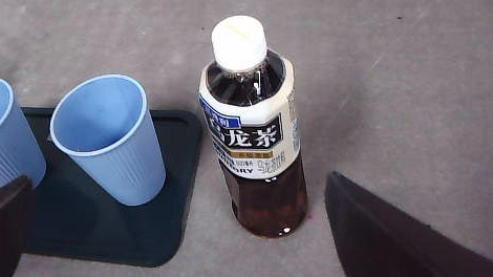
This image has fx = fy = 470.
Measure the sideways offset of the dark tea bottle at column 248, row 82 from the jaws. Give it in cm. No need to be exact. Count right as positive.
4
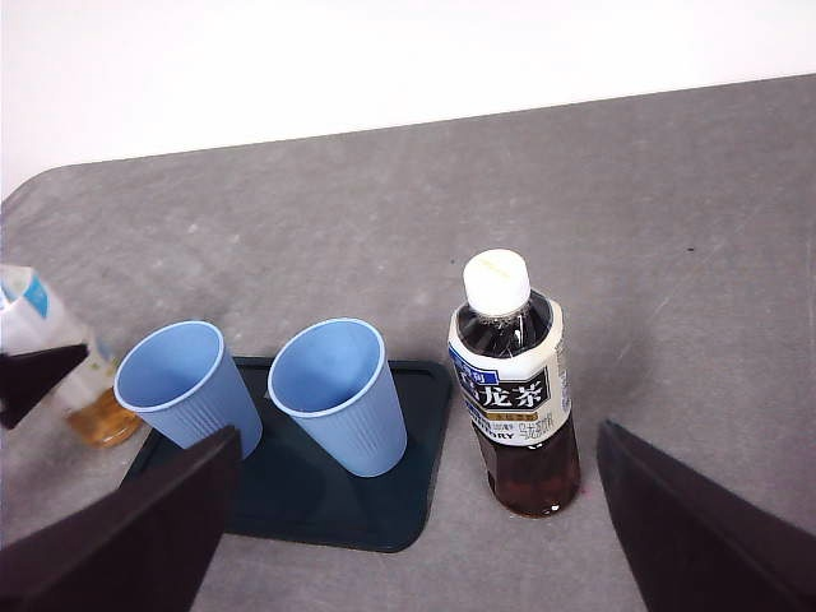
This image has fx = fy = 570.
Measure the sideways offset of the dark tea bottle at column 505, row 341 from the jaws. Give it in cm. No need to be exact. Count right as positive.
4
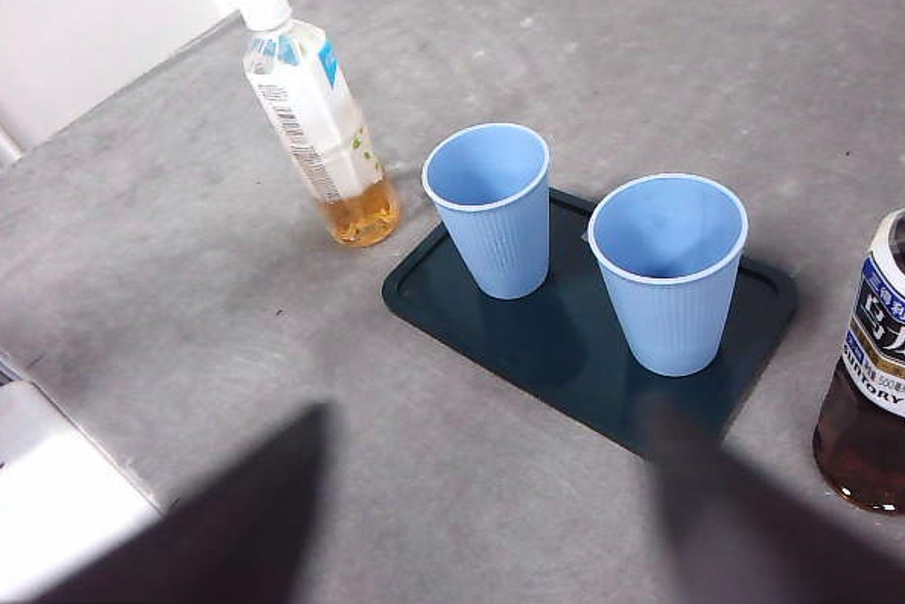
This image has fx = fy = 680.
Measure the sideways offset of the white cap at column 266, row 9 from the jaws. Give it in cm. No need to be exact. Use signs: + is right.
-14
